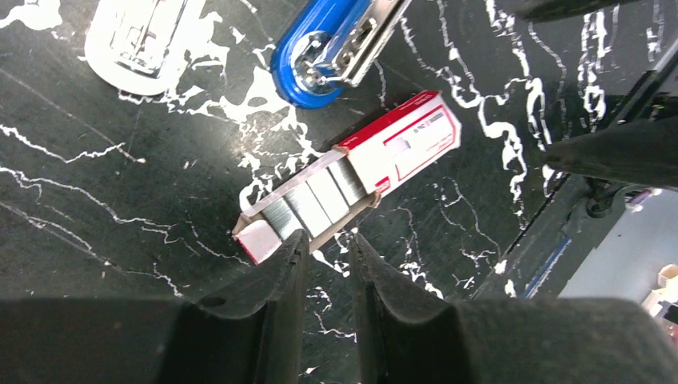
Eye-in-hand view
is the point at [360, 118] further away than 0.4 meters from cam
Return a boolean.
false
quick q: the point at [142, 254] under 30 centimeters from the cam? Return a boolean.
true
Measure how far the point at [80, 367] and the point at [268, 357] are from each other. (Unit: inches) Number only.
1.6
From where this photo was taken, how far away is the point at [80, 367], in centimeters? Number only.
3.0
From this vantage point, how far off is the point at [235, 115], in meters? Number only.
0.158
